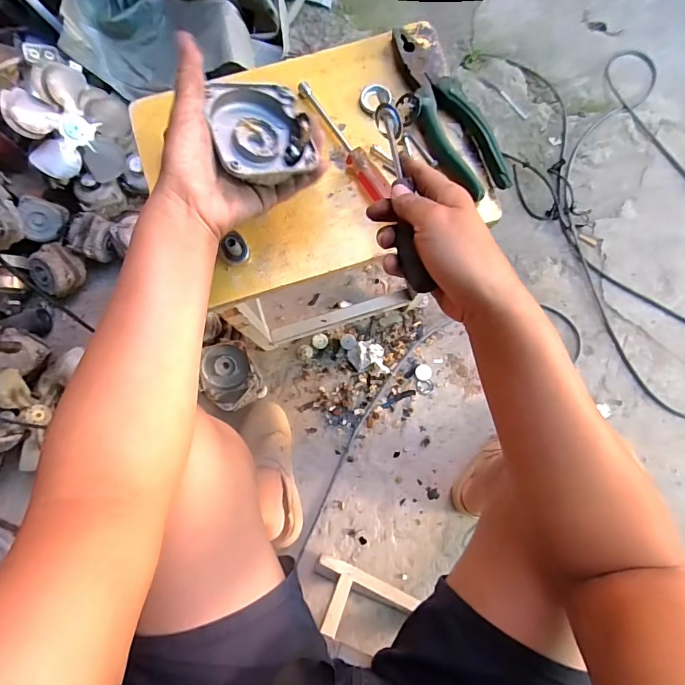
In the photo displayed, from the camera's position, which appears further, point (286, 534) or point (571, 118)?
point (571, 118)

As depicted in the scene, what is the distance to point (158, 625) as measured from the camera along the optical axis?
31.0 cm

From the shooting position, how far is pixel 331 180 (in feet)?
1.44

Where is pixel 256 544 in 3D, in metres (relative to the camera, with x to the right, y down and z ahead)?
(-0.077, 0.182, 0.386)

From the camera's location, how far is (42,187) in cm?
86.7

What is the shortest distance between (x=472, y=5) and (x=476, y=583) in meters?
1.18

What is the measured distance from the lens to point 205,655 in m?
0.34

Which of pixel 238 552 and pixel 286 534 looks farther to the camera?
pixel 286 534

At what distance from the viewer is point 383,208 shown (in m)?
0.34

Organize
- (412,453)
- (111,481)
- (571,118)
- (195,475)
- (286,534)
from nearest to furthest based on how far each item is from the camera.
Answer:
(111,481) < (195,475) < (286,534) < (412,453) < (571,118)

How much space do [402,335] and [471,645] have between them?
55.3 cm

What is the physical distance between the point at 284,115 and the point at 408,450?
61.7 centimetres

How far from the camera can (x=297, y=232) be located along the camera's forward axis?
0.43 meters

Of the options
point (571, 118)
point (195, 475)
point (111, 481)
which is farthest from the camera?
point (571, 118)

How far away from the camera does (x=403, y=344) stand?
84.9 centimetres

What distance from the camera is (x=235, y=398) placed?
2.403 feet

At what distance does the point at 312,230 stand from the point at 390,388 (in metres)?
0.47

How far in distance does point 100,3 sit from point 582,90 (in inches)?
39.22

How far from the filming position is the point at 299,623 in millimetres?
406

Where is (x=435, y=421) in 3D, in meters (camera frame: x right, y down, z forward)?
(0.177, 0.151, 0.815)

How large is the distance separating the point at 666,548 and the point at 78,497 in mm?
357

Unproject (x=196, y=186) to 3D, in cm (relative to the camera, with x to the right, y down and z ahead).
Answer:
(-10.8, -11.5, 31.6)
